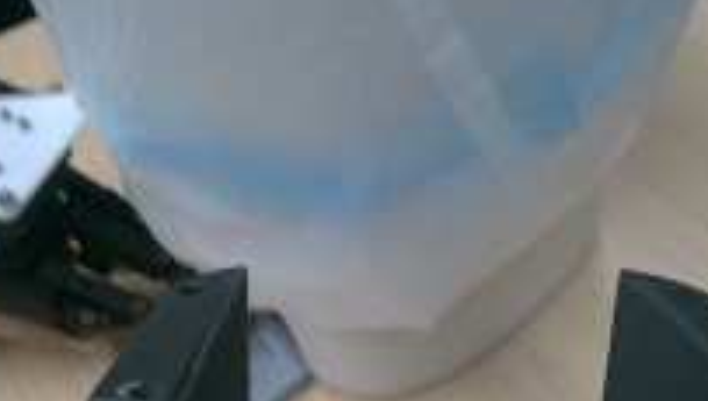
farther of pixel (409, 305) and the bin seen at (367, 74): Pixel (409, 305).
camera-to-pixel (200, 36) distance: 18.4 cm.
sensor-to-pixel (381, 78) distance: 18.8 cm.
depth to pixel (639, 113): 25.5 cm.
pixel (441, 280) camera range: 24.6 cm.
